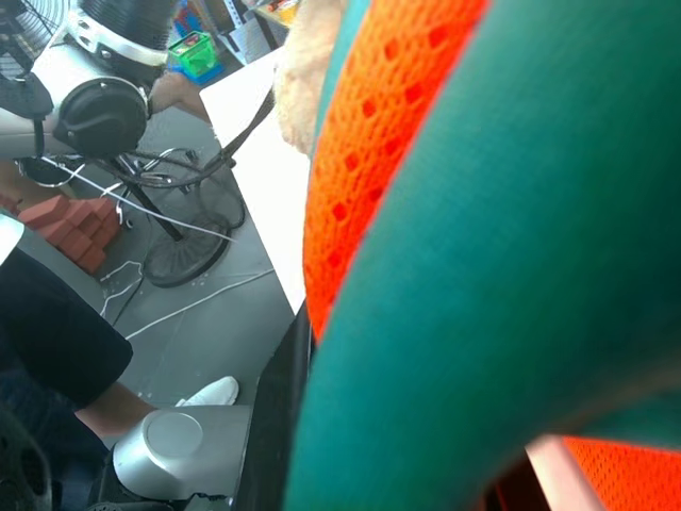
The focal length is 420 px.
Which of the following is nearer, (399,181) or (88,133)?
(399,181)

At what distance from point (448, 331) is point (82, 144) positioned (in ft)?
1.077

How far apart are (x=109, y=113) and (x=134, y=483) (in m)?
0.298

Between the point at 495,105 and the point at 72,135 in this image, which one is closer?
the point at 495,105

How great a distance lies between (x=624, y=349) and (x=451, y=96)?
0.046 metres

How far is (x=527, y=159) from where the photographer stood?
58 millimetres

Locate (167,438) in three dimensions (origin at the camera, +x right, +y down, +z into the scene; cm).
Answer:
(-15.0, 16.4, 37.2)

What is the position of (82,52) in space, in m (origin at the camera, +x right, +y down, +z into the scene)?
(-0.176, -0.141, 0.289)

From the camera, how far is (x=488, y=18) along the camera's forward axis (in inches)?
2.41

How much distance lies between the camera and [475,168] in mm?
61

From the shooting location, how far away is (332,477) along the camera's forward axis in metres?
0.053

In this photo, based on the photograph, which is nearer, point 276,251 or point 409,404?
point 409,404

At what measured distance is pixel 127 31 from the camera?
0.284m

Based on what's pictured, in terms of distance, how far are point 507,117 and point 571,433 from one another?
47mm

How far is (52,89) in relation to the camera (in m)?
0.284

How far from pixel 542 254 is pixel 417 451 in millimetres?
31

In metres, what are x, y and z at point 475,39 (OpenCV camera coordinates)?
(0.021, -0.032, 0.063)

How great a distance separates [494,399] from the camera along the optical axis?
0.050m

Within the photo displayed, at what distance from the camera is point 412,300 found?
0.053 meters

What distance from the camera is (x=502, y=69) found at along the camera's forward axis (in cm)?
6.0
